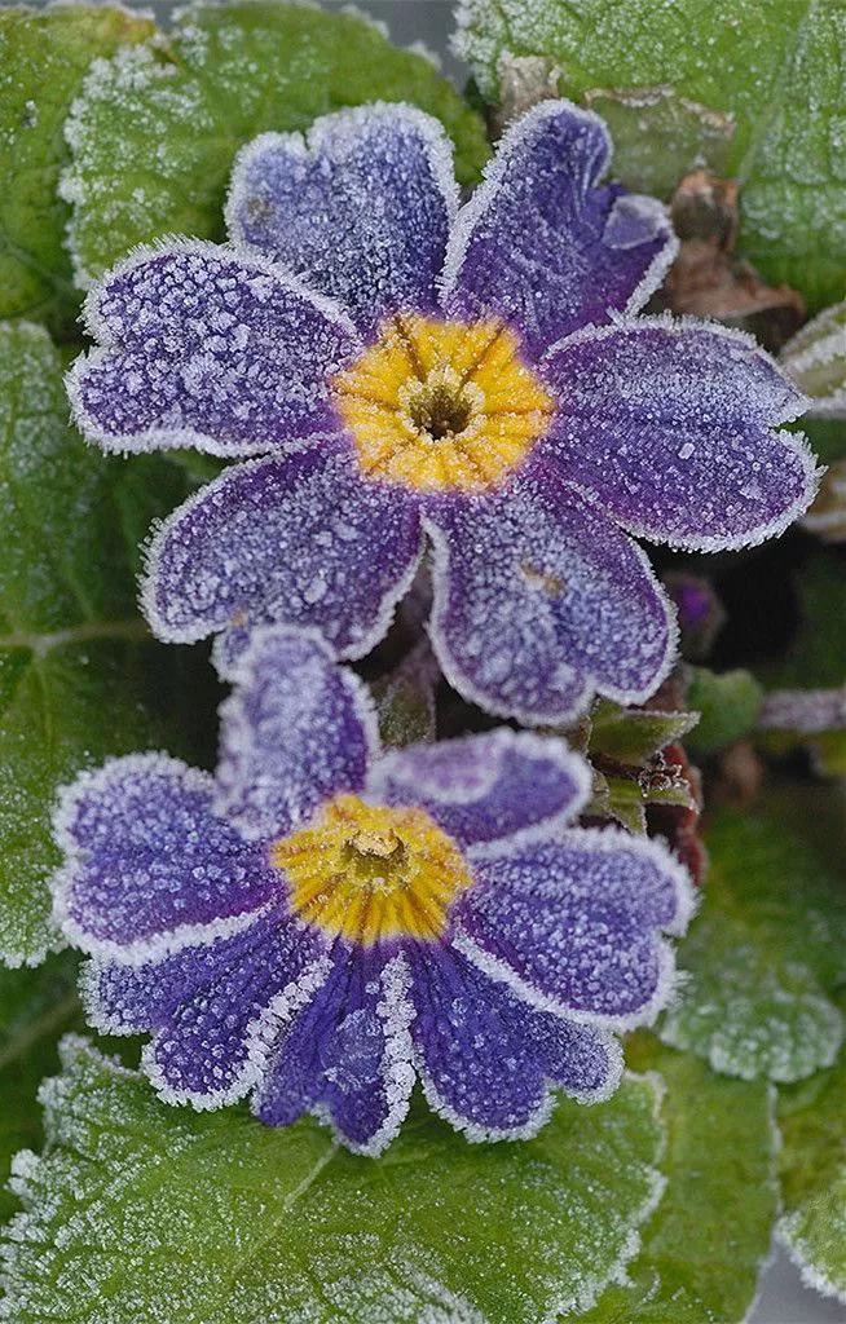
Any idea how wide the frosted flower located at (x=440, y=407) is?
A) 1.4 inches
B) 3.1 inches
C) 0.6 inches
A) 1.4 inches

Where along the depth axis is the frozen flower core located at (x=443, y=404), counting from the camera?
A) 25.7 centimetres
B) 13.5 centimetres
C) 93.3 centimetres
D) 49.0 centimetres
B) 13.5 centimetres

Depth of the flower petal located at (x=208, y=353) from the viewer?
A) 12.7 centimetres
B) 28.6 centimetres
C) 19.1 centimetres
A) 12.7 centimetres

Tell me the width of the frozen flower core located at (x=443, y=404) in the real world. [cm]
1.1 centimetres

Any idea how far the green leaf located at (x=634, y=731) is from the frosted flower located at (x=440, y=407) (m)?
0.019 metres

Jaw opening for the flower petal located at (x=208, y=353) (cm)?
1.0 centimetres

